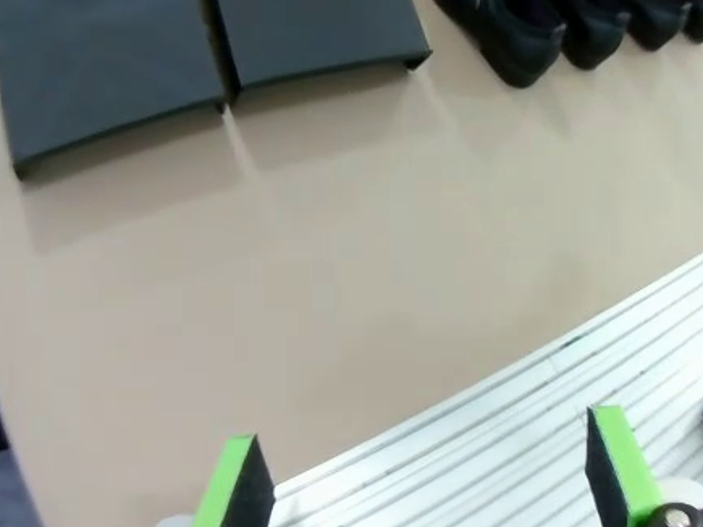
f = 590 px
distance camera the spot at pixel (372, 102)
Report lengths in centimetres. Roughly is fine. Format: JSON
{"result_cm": 64}
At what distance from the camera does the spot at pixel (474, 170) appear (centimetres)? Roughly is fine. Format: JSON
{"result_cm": 64}
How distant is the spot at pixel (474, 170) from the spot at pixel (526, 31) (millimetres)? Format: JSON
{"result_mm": 183}
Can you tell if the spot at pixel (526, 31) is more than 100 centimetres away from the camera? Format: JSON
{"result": false}
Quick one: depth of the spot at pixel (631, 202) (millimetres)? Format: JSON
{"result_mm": 678}
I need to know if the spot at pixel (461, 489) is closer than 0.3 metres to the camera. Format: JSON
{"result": false}
